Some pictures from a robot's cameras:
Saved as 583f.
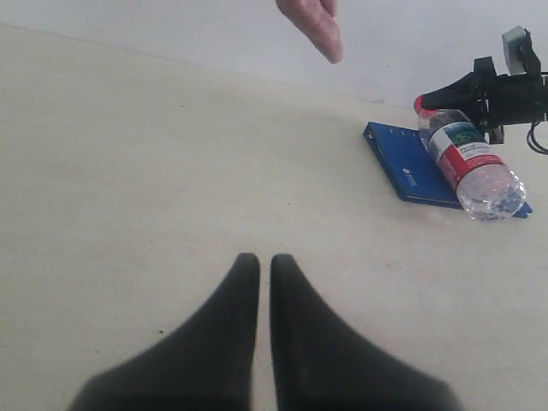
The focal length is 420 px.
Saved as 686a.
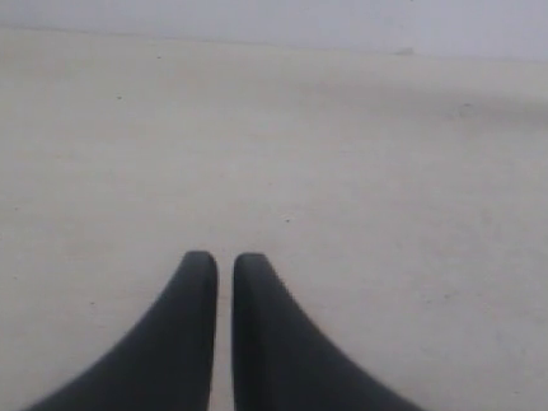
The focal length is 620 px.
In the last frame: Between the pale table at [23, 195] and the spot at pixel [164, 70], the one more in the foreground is the pale table at [23, 195].
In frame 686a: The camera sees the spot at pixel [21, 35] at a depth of 24 in.
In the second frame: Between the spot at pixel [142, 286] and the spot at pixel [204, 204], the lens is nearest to the spot at pixel [142, 286].
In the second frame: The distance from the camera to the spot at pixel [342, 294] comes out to 16 in.
